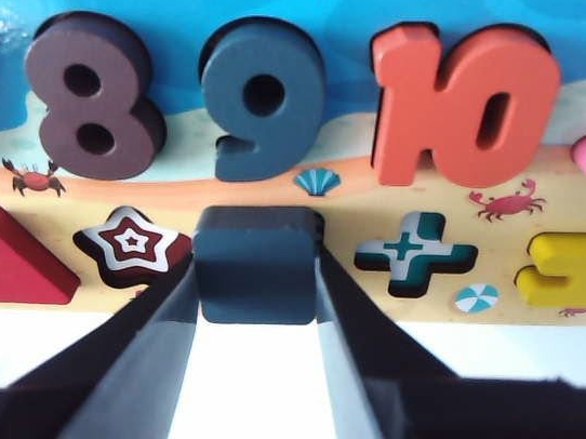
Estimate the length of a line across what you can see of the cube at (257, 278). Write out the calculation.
Physical span ≈ 3.2 cm
Edge pixels: (257, 207), (257, 323)
Span in the image = 323 - 207 = 116 px
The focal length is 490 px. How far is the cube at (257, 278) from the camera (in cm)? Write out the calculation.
Depth = focal length × physical span / span in the image = 490 × 3.2 / 116 = 13.5 cm
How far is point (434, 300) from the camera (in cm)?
15.6
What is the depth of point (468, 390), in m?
0.051
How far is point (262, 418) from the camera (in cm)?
18.1
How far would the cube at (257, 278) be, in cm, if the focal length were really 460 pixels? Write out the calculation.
Depth = focal length × physical span / span in the image = 460 × 3.2 / 116 = 12.7 cm
